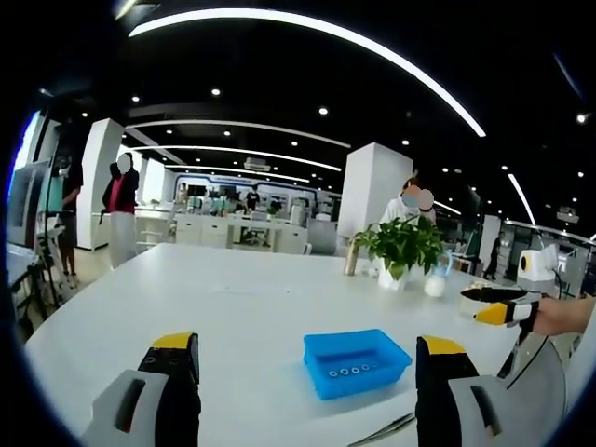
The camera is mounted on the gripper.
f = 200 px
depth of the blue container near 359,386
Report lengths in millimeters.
237mm
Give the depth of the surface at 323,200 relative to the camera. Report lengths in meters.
5.007m
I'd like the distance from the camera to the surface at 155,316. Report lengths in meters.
0.329m
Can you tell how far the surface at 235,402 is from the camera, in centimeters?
19.5cm
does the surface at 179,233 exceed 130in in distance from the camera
no
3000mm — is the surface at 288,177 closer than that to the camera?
no
